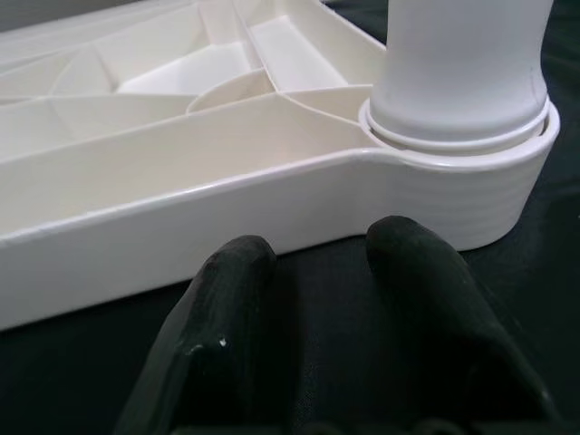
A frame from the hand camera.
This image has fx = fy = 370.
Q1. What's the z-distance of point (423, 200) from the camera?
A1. Estimated at 0.104m.

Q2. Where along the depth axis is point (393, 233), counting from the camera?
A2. Roughly 0.081m.

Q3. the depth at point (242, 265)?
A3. Close to 0.074m.

